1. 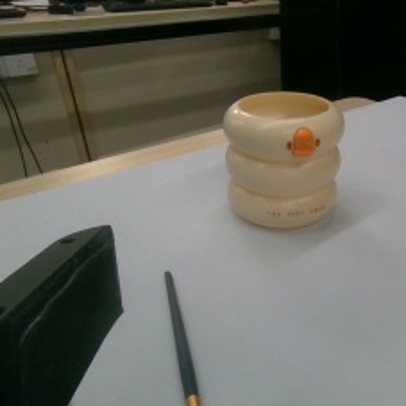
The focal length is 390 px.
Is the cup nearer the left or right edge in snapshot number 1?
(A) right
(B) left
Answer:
A
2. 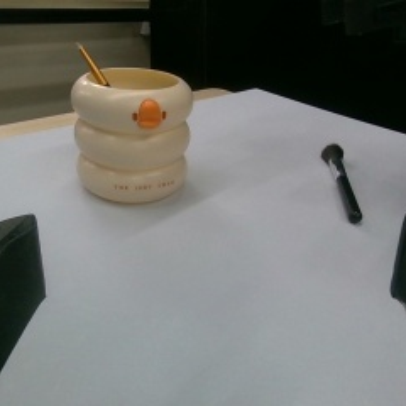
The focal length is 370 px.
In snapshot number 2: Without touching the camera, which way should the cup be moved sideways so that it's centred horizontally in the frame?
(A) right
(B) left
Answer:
A
